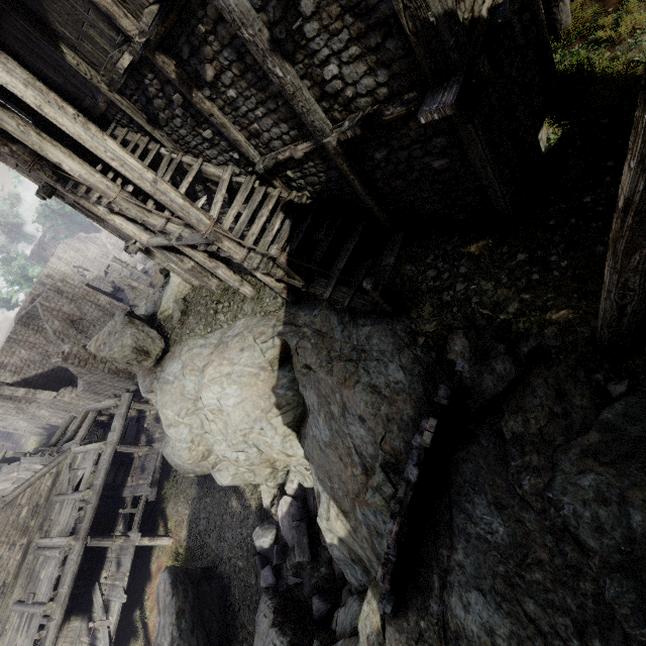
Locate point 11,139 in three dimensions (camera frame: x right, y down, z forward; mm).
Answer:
(-7856, -4622, 8148)

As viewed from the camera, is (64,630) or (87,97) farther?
(64,630)

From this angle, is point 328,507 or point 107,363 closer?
point 328,507

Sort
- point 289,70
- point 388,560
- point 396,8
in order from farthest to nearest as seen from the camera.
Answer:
point 289,70, point 388,560, point 396,8

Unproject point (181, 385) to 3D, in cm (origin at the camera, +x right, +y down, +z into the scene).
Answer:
(-542, 237, 1235)

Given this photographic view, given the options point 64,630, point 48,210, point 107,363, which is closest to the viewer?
point 64,630

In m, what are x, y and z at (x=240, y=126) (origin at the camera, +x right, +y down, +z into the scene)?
(-1.79, -4.26, 7.01)

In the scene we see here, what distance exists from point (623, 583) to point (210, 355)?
1087 centimetres

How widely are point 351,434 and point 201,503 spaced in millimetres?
13968

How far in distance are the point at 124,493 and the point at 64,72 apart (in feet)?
62.4

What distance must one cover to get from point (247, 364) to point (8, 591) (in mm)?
15768

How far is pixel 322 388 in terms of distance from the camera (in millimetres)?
7676

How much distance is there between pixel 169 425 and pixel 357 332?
930 centimetres

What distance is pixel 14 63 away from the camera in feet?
16.4

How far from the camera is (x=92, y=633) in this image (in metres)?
14.6

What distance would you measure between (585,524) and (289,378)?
23.4 feet

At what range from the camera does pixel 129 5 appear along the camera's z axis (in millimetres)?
5473

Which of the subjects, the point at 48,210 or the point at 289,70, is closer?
the point at 289,70

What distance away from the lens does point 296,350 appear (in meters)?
8.73

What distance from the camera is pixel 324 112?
5.67 metres

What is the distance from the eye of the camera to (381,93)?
16.2ft

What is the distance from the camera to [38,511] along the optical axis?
1560 cm

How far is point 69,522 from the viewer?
589 inches
